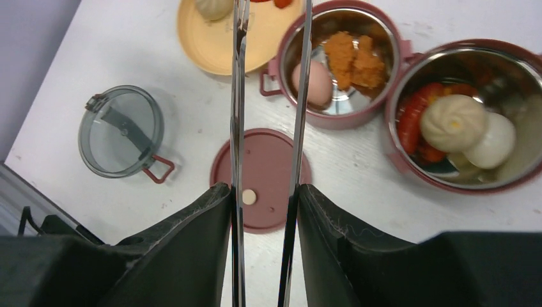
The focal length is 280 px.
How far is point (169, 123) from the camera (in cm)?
45.0
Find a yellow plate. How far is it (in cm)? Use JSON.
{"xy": [206, 36], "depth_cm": 44.1}
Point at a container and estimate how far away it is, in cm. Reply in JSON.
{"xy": [121, 128], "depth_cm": 46.4}
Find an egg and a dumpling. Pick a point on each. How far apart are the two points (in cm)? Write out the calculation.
Egg: pixel (488, 153), depth ≈ 28.7 cm
Dumpling: pixel (454, 118), depth ≈ 26.9 cm
Gap across the image ≈ 6.0 cm
Depth gap = 28.7 - 26.9 = 1.8 cm
Total distance = √(gap across the image² + depth gap²) = √(6.0² + 1.8²) = 6.3 cm
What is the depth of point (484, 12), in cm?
34.0
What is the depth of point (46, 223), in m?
0.486
